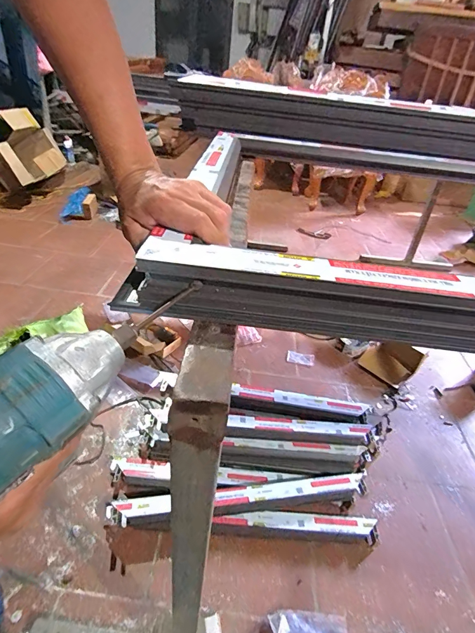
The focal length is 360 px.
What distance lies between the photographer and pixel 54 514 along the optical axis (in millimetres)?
955

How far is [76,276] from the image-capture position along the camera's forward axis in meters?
1.958

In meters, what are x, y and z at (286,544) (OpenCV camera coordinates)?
(0.130, 0.612, 0.956)

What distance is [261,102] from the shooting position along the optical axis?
1.042 m

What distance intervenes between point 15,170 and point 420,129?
2477 millimetres

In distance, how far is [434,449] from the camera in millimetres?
1257

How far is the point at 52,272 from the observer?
1967mm

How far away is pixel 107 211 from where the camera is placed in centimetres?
263.7

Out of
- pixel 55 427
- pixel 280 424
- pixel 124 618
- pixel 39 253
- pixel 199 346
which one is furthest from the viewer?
pixel 39 253

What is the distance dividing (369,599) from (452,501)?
1.409 ft

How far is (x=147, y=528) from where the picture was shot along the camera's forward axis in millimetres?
946

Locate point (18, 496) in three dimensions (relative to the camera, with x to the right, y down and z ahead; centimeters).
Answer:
(-13.1, 10.8, 21.4)

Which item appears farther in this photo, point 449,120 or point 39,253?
point 39,253

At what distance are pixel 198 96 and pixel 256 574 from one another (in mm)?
1282

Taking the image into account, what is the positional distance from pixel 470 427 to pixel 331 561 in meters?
0.796

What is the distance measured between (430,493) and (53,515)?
43.57 inches

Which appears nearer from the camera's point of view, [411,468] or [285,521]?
[285,521]

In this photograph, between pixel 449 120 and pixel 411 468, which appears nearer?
pixel 449 120

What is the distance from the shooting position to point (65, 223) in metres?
2.503

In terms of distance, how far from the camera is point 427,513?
105.6 centimetres

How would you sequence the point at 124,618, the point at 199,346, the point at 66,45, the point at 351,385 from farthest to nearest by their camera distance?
the point at 351,385
the point at 124,618
the point at 66,45
the point at 199,346

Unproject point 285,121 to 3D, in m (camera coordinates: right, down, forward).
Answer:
(0.139, -0.567, 1.036)

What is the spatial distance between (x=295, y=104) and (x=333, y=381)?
3.329ft
